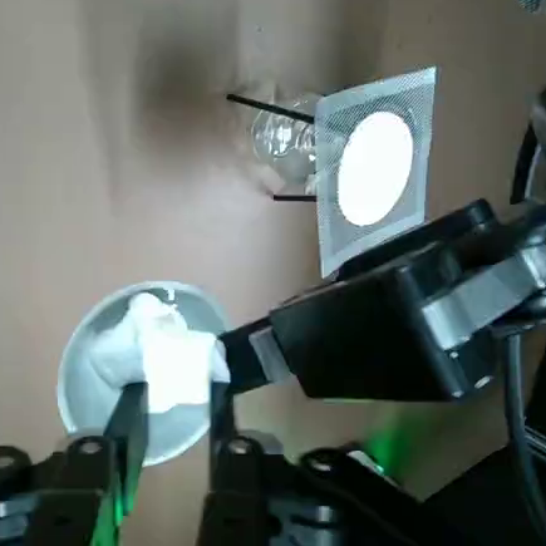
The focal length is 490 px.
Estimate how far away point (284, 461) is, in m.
0.112
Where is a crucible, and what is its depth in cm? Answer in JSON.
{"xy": [79, 385], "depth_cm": 18.2}
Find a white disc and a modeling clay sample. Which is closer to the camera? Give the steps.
White disc: at (374, 170), depth ≈ 33.3 cm
Modeling clay sample: at (131, 342), depth ≈ 15.2 cm
Comparison: 15.2 < 33.3
Closer to the camera: modeling clay sample
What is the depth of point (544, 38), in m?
0.616
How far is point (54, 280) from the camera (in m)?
0.374
